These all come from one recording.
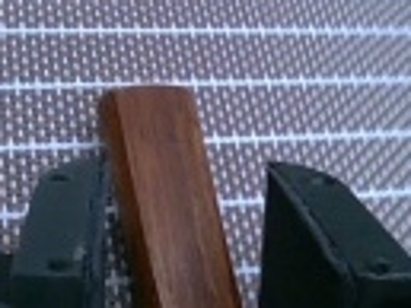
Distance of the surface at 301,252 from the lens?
3.3 inches.
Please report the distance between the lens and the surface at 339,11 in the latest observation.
6.2 inches.
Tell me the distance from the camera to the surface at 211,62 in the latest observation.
5.5 inches.
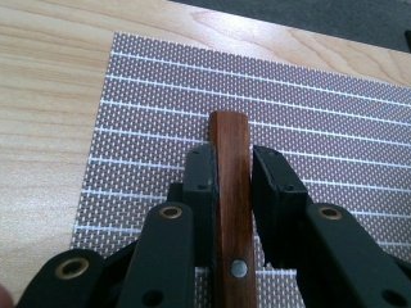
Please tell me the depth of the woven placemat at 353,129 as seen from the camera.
5.6 inches.
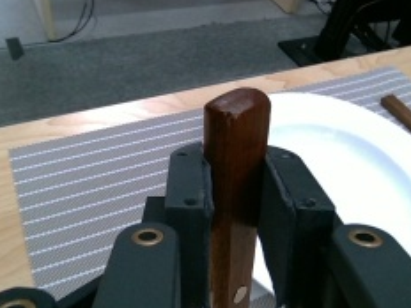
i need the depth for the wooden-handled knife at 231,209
3.9 inches.
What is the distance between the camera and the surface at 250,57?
64.7 inches.
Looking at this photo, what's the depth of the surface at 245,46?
66.7 inches.
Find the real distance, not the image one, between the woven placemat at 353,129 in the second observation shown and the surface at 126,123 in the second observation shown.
4.4 inches.
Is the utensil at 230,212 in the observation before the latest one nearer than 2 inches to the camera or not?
Nope.
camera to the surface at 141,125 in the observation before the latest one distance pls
4.7 inches.
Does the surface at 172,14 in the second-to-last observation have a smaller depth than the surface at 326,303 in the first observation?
Nope.
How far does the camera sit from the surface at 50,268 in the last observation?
10.0 inches.
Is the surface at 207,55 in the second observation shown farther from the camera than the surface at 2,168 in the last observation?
Nope.
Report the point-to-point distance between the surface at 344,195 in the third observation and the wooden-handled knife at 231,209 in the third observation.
10.0 inches.
